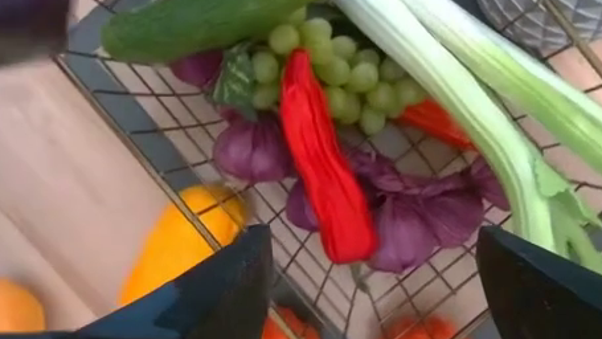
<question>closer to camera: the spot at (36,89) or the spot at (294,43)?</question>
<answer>the spot at (294,43)</answer>
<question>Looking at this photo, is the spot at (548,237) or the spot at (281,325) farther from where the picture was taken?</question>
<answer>the spot at (281,325)</answer>
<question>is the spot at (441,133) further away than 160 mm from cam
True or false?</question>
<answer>true</answer>
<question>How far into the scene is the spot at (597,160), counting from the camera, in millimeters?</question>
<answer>196 mm</answer>
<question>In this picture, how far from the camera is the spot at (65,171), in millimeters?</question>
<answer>368 mm</answer>
